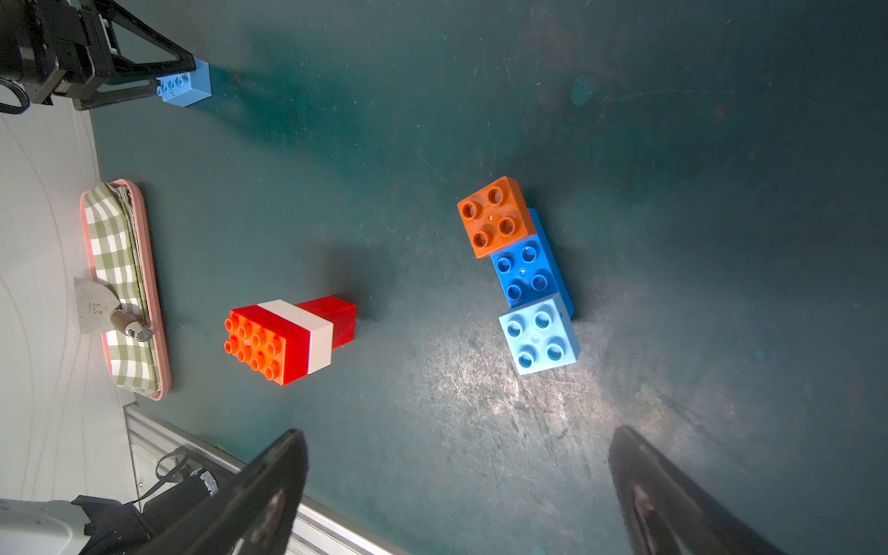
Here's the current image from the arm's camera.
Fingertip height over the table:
0.124 m.
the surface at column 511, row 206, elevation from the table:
0.039 m.
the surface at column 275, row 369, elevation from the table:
0.078 m.
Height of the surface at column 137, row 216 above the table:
0.015 m.
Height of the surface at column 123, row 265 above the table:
0.020 m.
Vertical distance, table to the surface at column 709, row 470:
0.000 m.
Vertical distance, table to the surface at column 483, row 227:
0.039 m.
